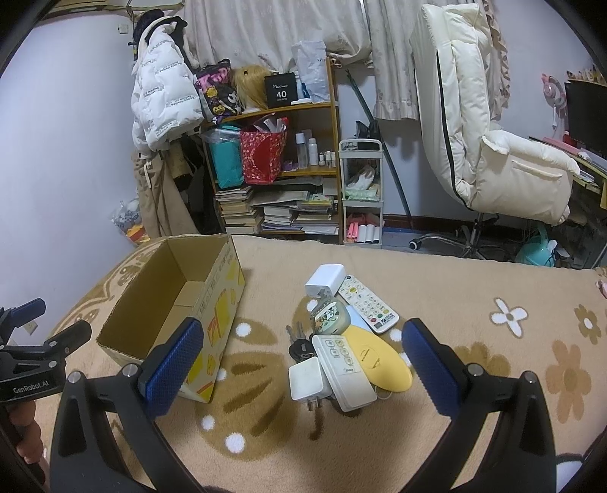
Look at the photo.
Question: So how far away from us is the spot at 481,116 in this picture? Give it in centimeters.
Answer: Approx. 40.0 centimeters

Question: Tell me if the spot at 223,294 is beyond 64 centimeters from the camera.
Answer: No

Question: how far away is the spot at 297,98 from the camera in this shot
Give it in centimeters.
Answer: Approx. 89.3 centimeters

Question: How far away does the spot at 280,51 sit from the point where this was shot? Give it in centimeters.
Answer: Approx. 83.1 centimeters

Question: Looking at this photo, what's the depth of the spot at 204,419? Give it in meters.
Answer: Approx. 0.227 meters

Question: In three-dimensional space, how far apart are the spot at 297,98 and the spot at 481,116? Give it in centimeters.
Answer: Approx. 77.7 centimeters

